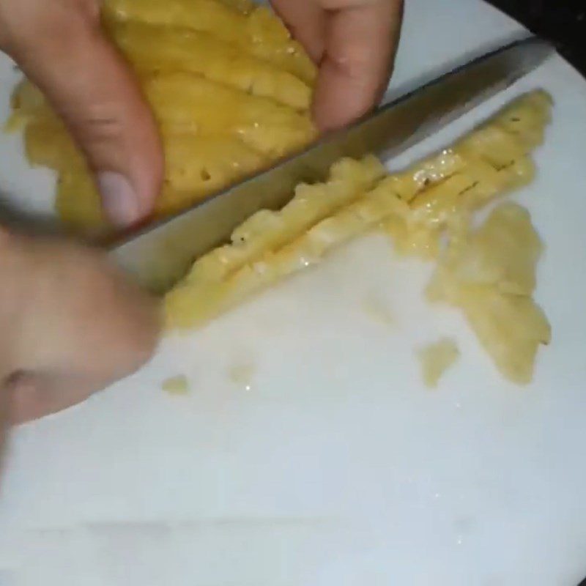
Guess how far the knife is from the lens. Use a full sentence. Looking through the camera, the knife is about 40.7 centimeters away.
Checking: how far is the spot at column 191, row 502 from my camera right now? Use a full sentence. The depth of the spot at column 191, row 502 is 37.0 centimeters.
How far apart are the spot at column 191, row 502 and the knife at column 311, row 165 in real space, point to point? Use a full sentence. The segment joining the spot at column 191, row 502 and the knife at column 311, row 165 has a length of 9.6 centimeters.
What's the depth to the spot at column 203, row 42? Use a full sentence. The estimated depth of the spot at column 203, row 42 from the camera is 41.5 centimeters.
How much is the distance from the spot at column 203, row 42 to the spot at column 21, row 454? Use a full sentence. Going straight from the spot at column 203, row 42 to the spot at column 21, row 454 covers 12.1 centimeters.
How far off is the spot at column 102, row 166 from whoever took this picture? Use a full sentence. The image puts the spot at column 102, row 166 at a depth of 38.8 centimeters.
